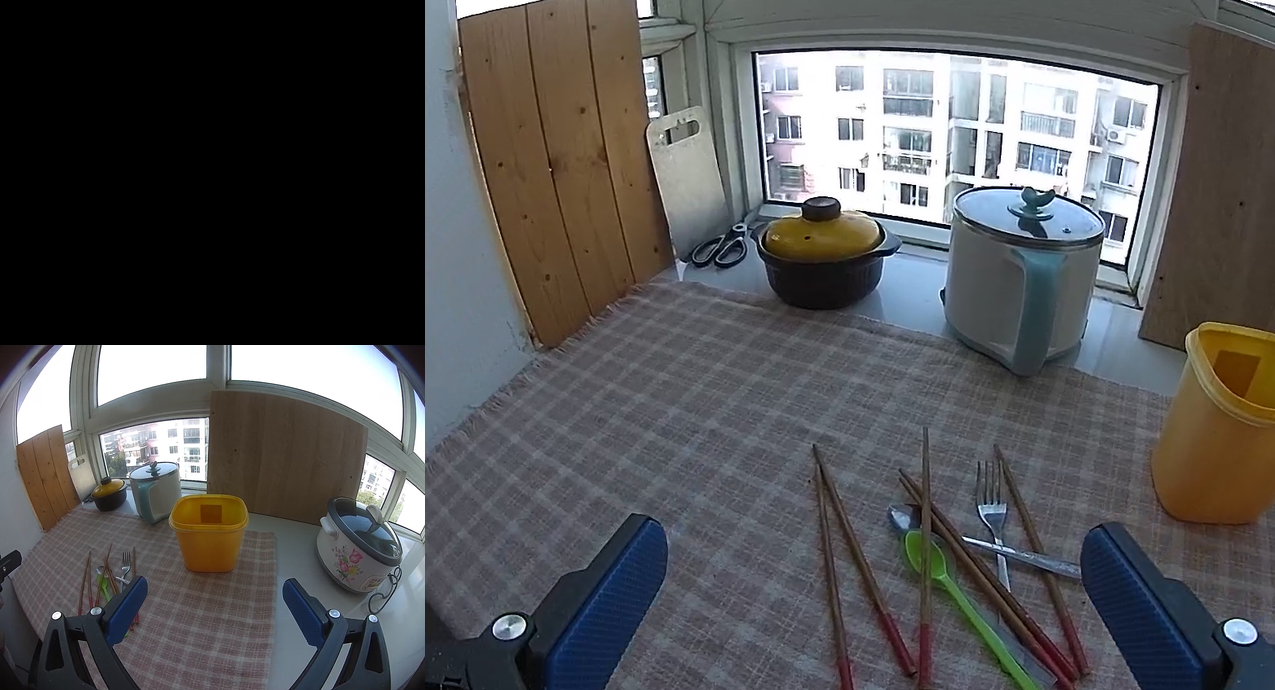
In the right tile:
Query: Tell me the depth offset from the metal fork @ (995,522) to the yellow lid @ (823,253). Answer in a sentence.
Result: The yellow lid @ (823,253) is 21.9 centimeters farther back.
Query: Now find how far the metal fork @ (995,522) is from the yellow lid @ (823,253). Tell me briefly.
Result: About 35.8 centimeters.
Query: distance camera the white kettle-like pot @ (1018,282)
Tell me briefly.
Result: Somewhere near 45.6 centimeters.
